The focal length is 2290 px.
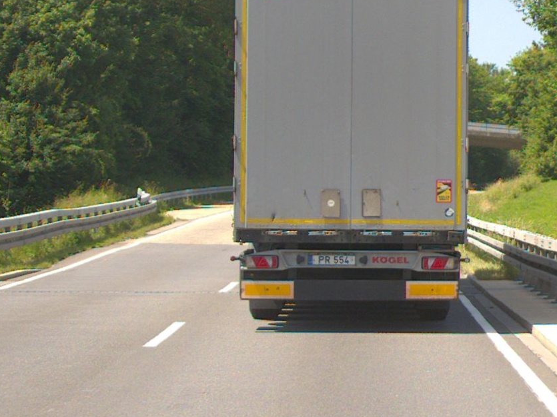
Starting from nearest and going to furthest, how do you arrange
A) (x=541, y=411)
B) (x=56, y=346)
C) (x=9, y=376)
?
(x=541, y=411), (x=9, y=376), (x=56, y=346)

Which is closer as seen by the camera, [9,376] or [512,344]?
[9,376]

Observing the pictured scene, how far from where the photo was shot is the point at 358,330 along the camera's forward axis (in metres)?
25.1

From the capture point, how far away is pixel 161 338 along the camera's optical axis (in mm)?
23558

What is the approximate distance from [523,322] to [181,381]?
8751 mm

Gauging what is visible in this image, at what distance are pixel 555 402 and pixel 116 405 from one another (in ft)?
10.5

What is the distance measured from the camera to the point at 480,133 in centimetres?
2420

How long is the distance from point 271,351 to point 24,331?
148 inches

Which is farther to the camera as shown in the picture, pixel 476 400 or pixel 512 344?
pixel 512 344

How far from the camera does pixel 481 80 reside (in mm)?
24210

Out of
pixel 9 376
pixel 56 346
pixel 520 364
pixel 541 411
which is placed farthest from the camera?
pixel 56 346

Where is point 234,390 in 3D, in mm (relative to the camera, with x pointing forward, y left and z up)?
(17751, 341, -1406)

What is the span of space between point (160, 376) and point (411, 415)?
12.1 feet

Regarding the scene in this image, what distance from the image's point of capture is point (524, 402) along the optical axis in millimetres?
16628

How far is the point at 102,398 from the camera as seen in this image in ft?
55.7

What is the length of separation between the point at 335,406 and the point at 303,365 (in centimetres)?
372

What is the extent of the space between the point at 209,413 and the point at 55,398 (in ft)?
4.98

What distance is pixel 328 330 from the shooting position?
82.1 ft

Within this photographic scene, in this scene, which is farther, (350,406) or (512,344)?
(512,344)

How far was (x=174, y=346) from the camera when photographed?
74.2 ft

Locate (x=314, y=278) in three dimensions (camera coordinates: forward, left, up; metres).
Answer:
(24.54, -0.39, -0.74)

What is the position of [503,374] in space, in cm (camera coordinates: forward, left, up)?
(1935, -191, -140)

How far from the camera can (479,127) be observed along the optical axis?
24.2 metres
